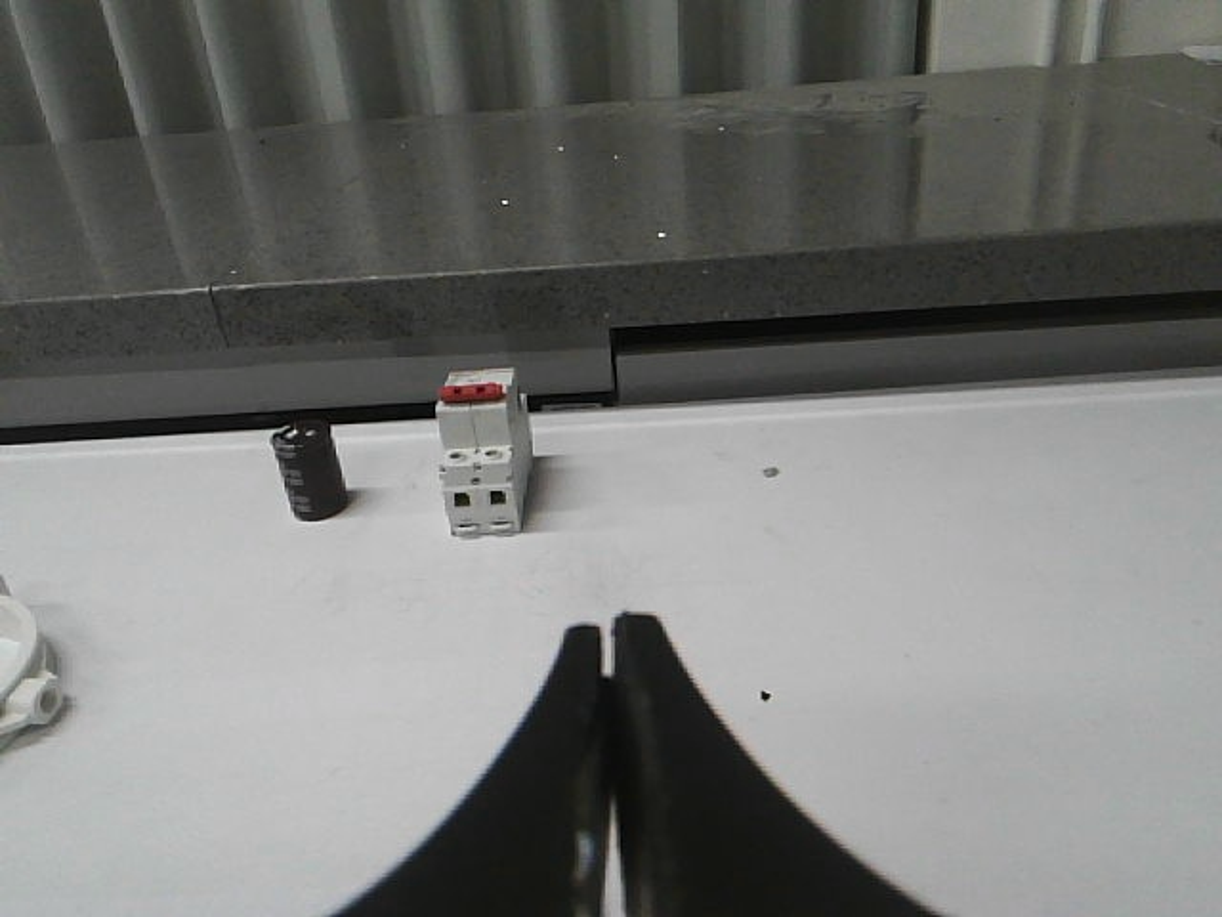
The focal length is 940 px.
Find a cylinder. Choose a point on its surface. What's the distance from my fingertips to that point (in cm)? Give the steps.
Where the fingertips would meet: at (628, 694), depth ≈ 11.7 cm
Cylinder: at (302, 447), depth ≈ 48.6 cm
Ahead = object depth − fingertip depth = 48.6 − 11.7 = 36.9 cm
Right of the fingertips ≈ -15.9 cm
Down from the fingertips ≈ -2.6 cm
Distance = √(ahead² + right² + down²) = √(36.9² + (-15.9)² + (-2.6)²) = 40.3 cm
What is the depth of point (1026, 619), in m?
0.391
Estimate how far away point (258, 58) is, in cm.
111.1
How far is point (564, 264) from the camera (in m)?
0.552
